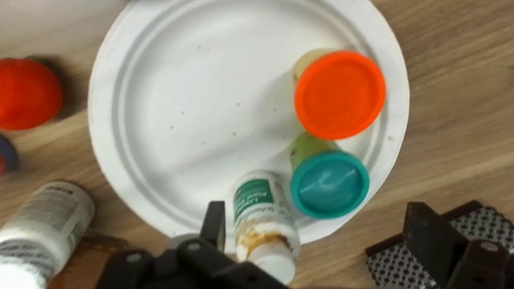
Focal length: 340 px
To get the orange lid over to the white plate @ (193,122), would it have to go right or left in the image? Left
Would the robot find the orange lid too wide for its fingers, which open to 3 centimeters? Yes
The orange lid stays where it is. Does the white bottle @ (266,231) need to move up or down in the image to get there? Up
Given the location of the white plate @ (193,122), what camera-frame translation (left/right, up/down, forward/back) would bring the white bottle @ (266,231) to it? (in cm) 5.2 centimeters left, 7.3 centimeters up, 4.2 centimeters forward
